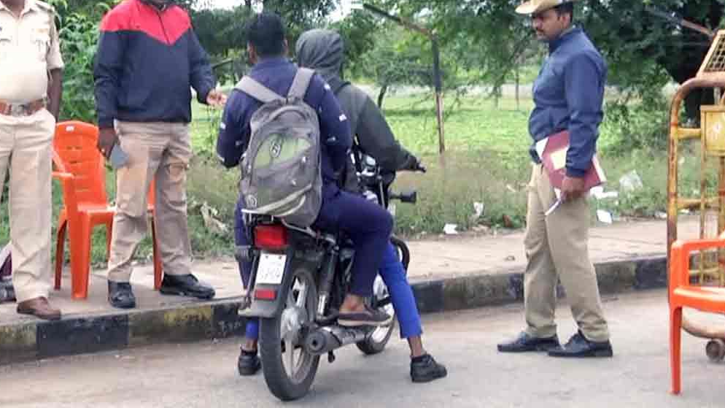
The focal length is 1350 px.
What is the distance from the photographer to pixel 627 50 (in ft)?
52.8

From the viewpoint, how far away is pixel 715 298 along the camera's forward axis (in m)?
5.72

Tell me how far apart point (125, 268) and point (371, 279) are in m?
1.68

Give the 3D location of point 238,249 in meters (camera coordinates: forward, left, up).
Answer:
(6.11, 0.56, -0.21)

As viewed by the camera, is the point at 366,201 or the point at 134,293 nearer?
the point at 366,201

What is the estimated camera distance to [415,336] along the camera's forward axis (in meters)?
6.23

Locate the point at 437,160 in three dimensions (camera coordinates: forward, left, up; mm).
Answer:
(12389, -695, 396)

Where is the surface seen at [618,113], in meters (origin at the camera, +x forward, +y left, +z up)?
(17.55, -3.34, 1.18)

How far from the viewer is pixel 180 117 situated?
719 cm

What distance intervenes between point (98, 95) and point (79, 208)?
78 centimetres

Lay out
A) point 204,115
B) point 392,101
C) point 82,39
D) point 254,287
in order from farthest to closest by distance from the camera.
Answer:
1. point 392,101
2. point 204,115
3. point 82,39
4. point 254,287

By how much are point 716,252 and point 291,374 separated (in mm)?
2339

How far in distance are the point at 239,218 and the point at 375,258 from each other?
636 millimetres

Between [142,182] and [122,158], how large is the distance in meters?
0.17

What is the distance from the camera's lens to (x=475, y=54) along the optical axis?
707 inches

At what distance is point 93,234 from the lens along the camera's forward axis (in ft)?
29.5

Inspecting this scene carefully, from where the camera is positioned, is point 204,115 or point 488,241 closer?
point 488,241

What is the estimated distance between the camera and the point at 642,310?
27.6ft

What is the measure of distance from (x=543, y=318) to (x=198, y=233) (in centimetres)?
315

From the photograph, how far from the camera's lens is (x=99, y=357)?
6823 mm

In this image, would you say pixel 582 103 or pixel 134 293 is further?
pixel 134 293

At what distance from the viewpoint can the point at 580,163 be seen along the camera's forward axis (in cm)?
638

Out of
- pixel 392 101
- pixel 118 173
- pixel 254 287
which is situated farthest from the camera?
pixel 392 101
